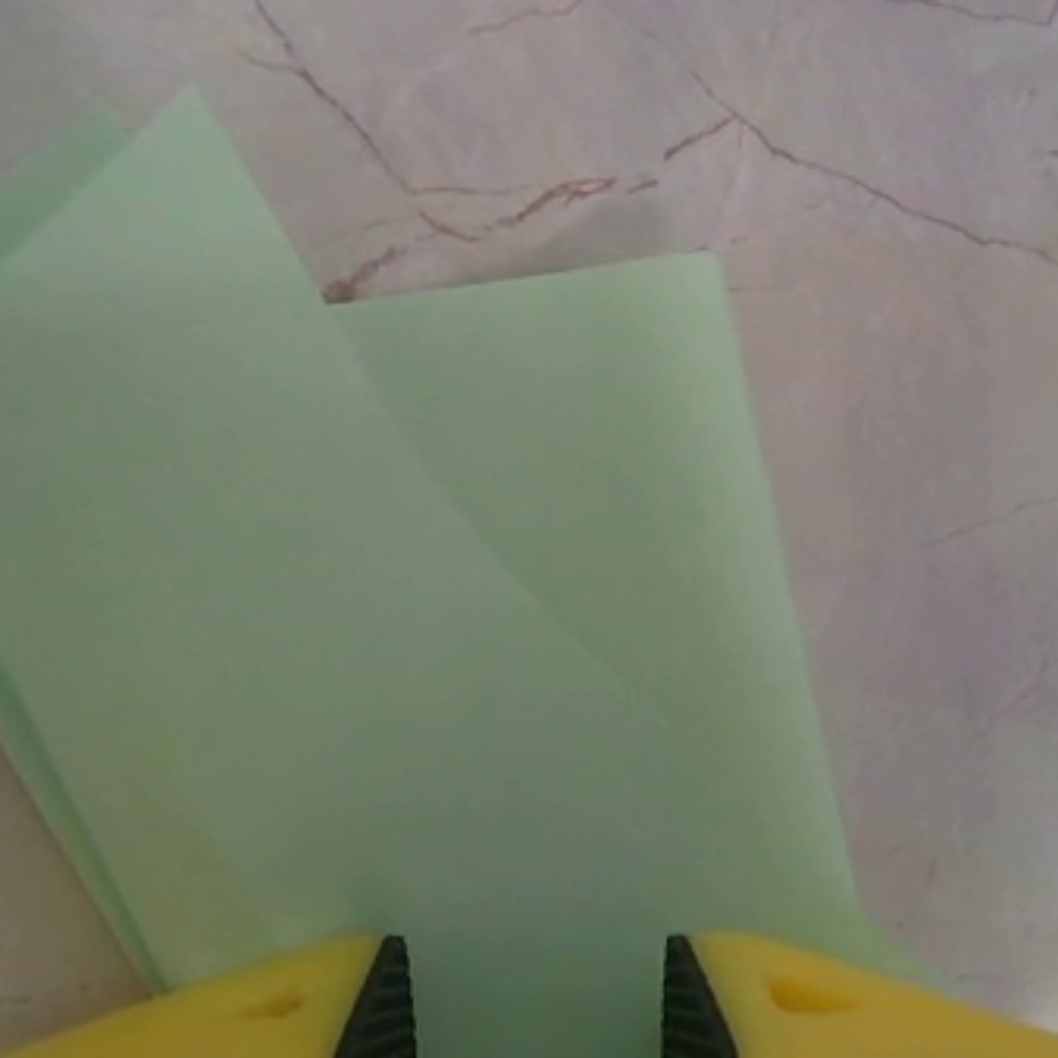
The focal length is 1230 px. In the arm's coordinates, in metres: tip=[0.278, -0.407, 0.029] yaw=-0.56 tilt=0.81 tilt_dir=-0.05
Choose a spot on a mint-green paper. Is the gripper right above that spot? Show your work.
Mint-green paper: pixel (364, 618)
Where the gripper would land: (455, 956)
Gap right in the picture ~ -0.010 m
Gap up in the picture ~ 0.029 m
Picture right, in the arm's axes = (cos(yaw), sin(yaw)) = (cos(-0.56), sin(-0.56)) = (0.847, -0.531)
Picture up, in the arm's axes = (-sin(yaw), cos(yaw)) = (0.531, 0.847)
Move = gap right * picture right + gap up * picture up = -0.010 * (0.847, -0.531) + 0.029 * (0.531, 0.847) = (0.007, 0.030) m
Target = tip + move = (0.278, -0.407) + (0.007, 0.030) = (0.285, -0.377) m
Distance to move = sqrt(0.007**2 + 0.030**2) = 0.031 m
Lined up (within 0.02 m)? 0.031 >= 0.02, so no
